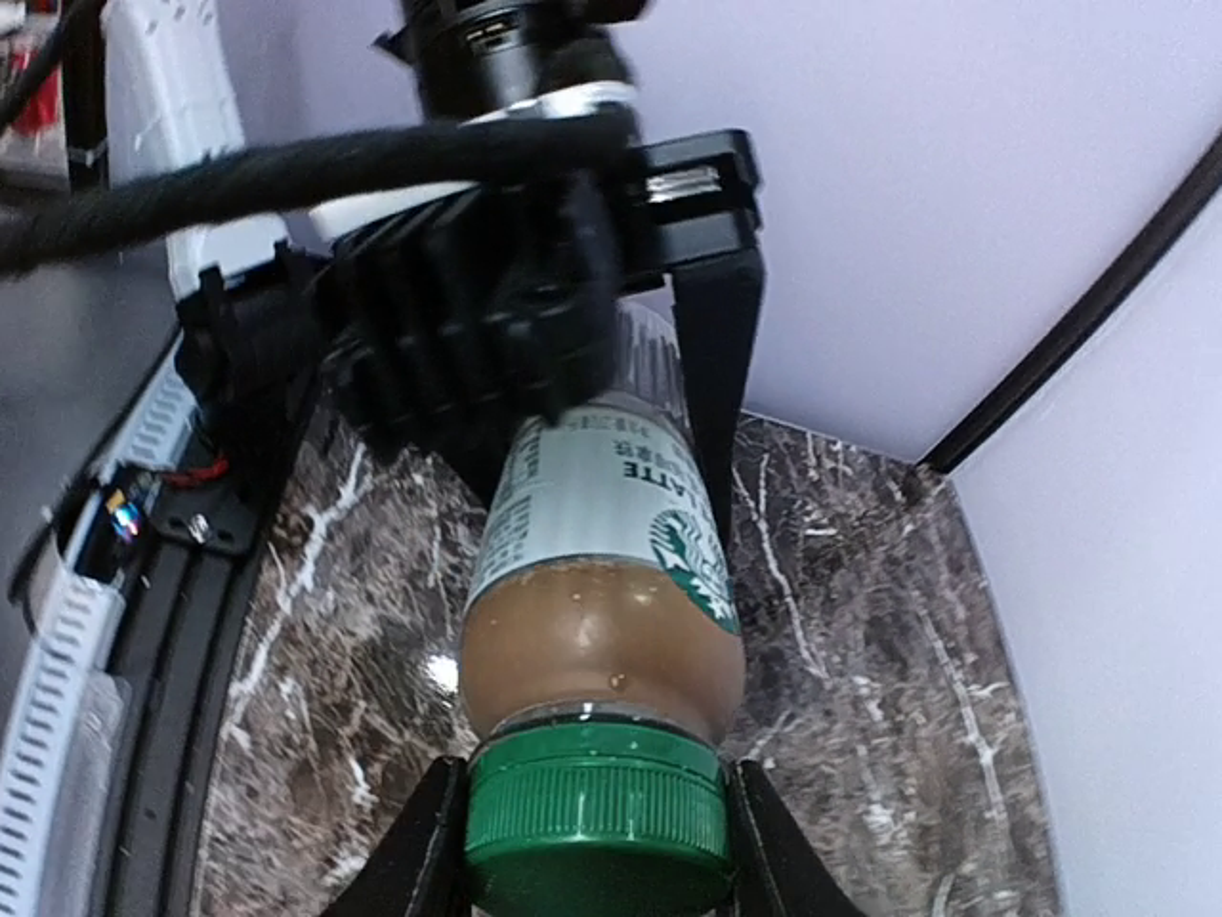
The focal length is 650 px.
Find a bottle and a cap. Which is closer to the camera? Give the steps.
Bottle: at (600, 660), depth ≈ 8.9 cm
Cap: at (596, 820), depth ≈ 6.8 cm
Compare the depths: 6.8 < 8.9
Answer: cap
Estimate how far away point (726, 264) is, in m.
0.128
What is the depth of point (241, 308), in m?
0.305
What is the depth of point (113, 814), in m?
0.245
